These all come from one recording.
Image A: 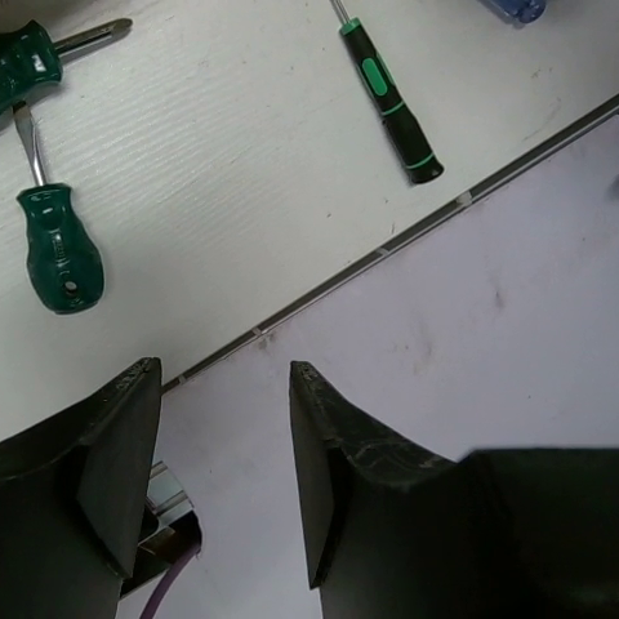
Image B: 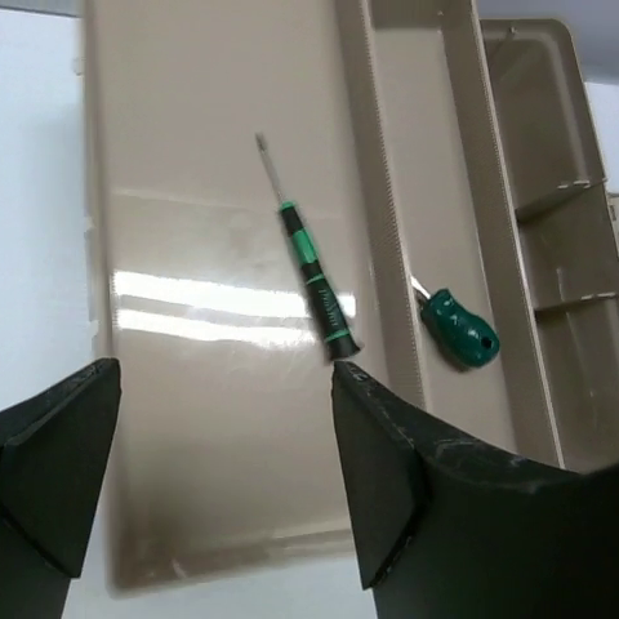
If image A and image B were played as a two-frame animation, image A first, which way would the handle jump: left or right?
right
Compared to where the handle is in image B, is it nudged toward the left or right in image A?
left
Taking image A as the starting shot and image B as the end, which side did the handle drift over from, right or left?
left
